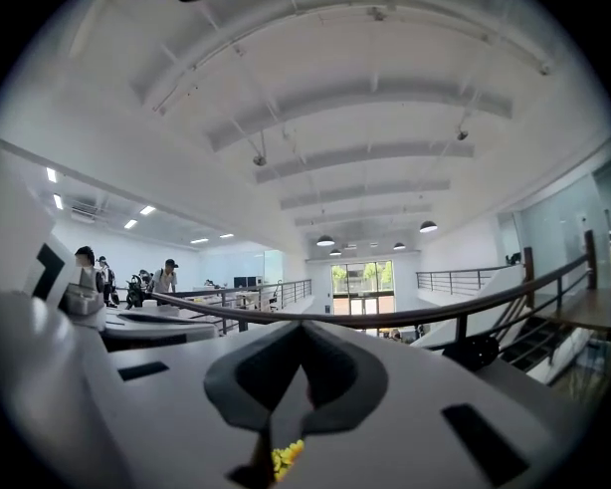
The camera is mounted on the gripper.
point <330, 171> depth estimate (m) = 3.60
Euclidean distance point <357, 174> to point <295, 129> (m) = 2.09
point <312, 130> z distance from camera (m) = 2.40
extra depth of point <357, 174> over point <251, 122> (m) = 1.70
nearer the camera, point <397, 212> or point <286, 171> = point <286, 171>
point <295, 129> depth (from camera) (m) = 2.35
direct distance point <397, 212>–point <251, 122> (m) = 5.33
